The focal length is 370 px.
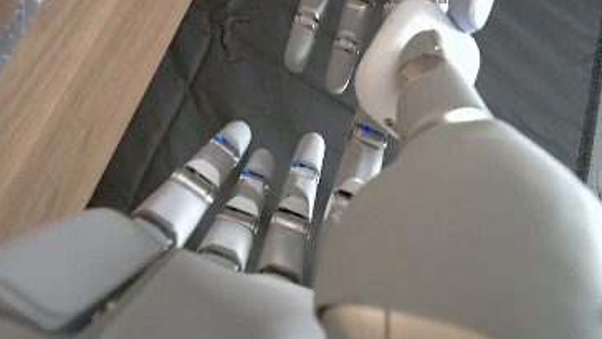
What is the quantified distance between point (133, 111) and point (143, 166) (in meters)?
0.08

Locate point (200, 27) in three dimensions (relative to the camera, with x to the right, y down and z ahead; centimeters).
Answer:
(-16.6, -21.8, 63.0)

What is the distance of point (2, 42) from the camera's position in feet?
0.95

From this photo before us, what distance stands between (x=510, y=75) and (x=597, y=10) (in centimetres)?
36.2

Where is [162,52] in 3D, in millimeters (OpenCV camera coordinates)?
(-212, -166, 581)

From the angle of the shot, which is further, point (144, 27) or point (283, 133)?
point (283, 133)

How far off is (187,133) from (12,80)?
277mm

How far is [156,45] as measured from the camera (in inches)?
21.53

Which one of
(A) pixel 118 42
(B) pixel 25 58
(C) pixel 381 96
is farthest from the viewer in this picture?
(A) pixel 118 42

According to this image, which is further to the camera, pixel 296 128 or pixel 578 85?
pixel 578 85

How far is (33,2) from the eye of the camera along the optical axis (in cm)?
30.6

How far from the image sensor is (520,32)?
83.8cm

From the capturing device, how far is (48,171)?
1.339 ft

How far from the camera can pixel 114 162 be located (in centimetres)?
54.4

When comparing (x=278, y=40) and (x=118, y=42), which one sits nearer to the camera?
(x=118, y=42)

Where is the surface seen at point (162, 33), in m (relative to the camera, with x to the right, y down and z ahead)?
(-0.203, -0.184, 0.558)

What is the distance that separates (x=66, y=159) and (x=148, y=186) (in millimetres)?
130

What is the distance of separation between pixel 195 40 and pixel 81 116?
0.819 feet

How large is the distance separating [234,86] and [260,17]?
0.441ft

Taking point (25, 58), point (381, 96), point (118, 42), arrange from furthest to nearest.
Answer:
1. point (118, 42)
2. point (25, 58)
3. point (381, 96)

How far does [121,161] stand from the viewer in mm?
547

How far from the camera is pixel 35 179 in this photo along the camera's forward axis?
1.275ft

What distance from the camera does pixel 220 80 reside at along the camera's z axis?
61.6 cm
